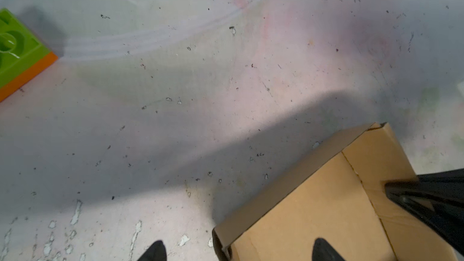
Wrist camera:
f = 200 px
- How does the arm need to move the fingertips, in the gripper frame, to reach the orange underside? No need to be exact.
- 0.14 m to the left; 0.06 m up; 0.10 m forward
- Looking at this frame, how far are the fingertips from the green-and-orange toy brick? No need to be exact.
- roughly 0.19 m
- I need the distance from the fingertips to the box located at [327, 200]. No need to be exact.
- roughly 0.14 m
